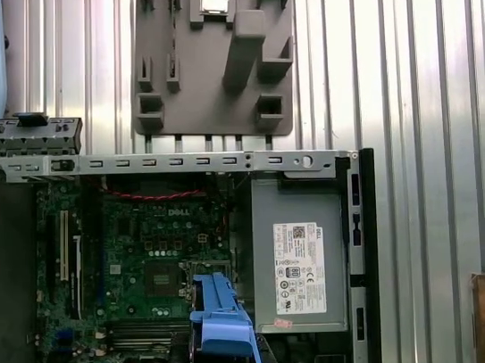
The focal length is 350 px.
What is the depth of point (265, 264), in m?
0.302
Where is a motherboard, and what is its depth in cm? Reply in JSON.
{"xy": [121, 257], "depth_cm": 44.2}
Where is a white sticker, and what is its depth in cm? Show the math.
Location: (299, 247)
Edges: (297, 223), (302, 313)
Size in pixels = sqrt((302 - 297)^2 + (313 - 223)^2) = 90 px
True size: about 7.7 cm
Distance = focal length * true size / size in pixels = 350 * 7.7 / 90 = 29.9 cm
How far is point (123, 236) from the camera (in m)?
0.443
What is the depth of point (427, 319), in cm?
45.6
